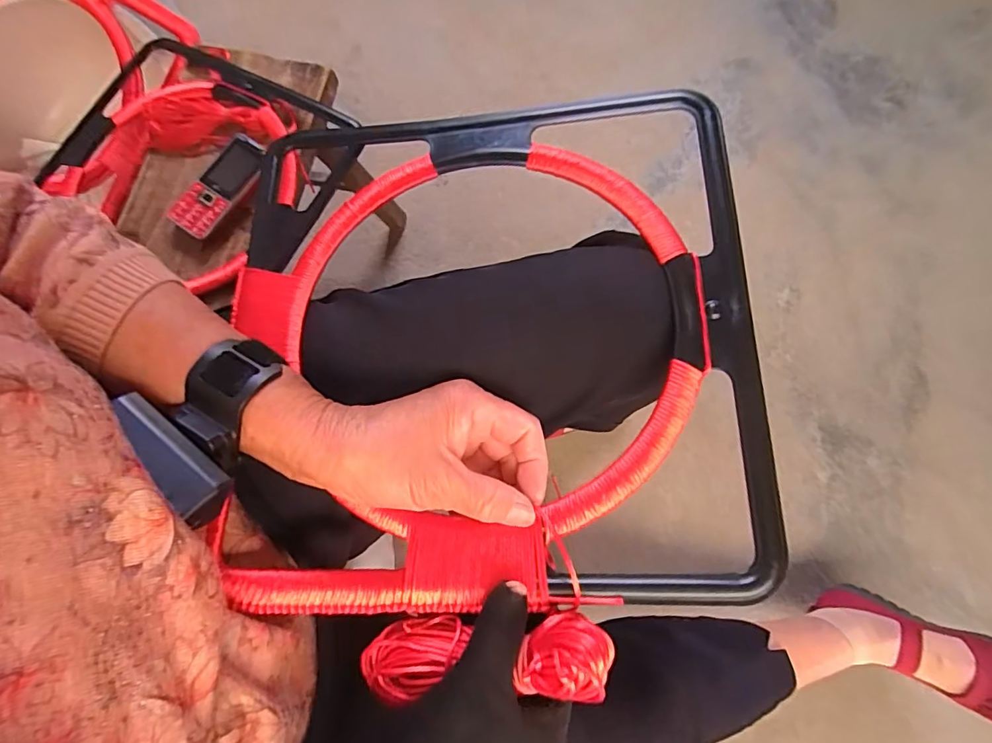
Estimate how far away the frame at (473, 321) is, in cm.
32.2
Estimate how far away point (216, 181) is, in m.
0.560
